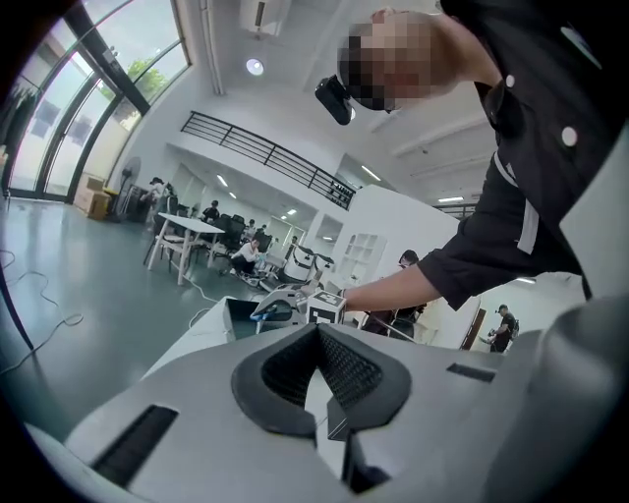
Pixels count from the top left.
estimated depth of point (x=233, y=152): 3.4 m
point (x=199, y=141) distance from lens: 3.0 m
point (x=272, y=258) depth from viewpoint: 3.7 m
